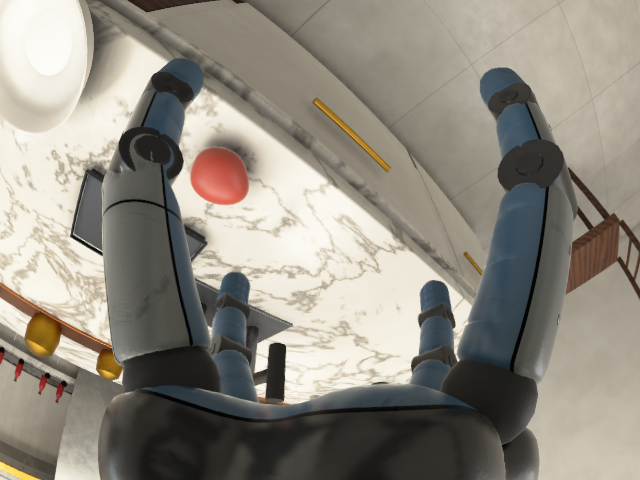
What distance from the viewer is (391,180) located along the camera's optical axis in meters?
0.753

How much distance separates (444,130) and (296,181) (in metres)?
1.188

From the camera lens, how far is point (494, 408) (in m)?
0.036

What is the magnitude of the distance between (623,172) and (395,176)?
2109mm

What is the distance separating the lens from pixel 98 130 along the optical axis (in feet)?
1.035

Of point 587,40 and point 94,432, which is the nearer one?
point 587,40

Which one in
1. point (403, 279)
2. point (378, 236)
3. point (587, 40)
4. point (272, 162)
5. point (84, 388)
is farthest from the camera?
point (84, 388)

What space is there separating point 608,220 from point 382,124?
1.311 m

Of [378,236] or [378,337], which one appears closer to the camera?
[378,236]

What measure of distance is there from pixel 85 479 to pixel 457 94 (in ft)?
10.136

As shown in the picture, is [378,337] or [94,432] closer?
[378,337]

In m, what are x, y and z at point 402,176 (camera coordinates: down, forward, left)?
(-0.195, 0.890, -0.253)

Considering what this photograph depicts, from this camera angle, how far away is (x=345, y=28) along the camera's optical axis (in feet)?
3.206

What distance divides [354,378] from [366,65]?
1.214m

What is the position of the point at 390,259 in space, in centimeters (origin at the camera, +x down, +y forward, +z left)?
(3.4, 51.5, -12.3)

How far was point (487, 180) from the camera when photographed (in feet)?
4.933

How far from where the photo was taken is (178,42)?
28.3 centimetres

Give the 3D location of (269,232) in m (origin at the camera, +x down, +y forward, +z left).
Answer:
(-0.012, 0.463, 0.078)

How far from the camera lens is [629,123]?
3.602 ft

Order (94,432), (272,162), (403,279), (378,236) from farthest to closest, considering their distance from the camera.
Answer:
(94,432), (403,279), (378,236), (272,162)

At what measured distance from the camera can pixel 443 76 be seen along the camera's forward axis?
1.106 meters

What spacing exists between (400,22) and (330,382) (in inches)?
55.34

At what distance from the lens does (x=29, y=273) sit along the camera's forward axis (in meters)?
0.555
